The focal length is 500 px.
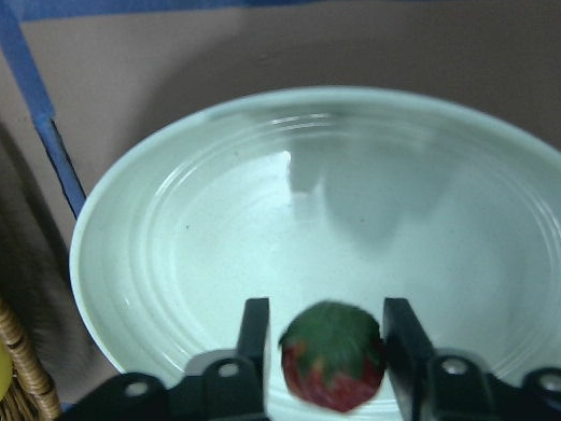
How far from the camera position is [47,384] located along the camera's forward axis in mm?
216

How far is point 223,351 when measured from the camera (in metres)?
0.123

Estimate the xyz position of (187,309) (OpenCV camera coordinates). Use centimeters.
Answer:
(-3.8, 4.1, 21.1)

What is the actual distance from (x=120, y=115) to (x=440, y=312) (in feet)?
0.446

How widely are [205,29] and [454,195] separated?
0.089 meters

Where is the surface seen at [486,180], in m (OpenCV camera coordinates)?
(0.060, -0.009, 0.145)

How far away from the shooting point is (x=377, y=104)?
12.8 cm

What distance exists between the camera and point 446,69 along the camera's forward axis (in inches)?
5.42

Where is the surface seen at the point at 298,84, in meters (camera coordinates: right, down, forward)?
(0.005, -0.037, 0.148)

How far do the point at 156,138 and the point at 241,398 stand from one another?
7.2cm

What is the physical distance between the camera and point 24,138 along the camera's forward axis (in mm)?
178

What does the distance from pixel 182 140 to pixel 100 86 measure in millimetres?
39

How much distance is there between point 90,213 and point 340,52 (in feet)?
0.297

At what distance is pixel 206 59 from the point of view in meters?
0.147

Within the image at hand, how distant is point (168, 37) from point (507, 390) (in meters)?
0.126

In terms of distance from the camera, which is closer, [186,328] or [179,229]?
[179,229]

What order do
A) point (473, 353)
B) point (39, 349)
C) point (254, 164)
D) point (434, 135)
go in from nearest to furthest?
point (434, 135)
point (254, 164)
point (473, 353)
point (39, 349)

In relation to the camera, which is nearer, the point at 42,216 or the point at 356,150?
the point at 356,150

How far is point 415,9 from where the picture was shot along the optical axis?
129mm

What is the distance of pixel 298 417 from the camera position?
244mm

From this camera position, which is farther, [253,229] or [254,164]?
[253,229]

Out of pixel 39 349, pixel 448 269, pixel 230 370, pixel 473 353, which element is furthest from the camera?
pixel 39 349

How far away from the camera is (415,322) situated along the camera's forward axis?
0.441 feet
